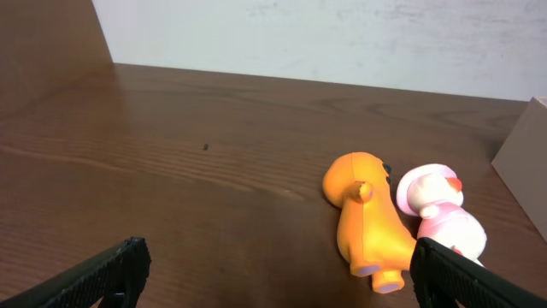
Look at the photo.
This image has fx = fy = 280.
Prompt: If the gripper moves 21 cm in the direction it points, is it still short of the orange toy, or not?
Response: No

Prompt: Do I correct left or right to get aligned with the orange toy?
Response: Right

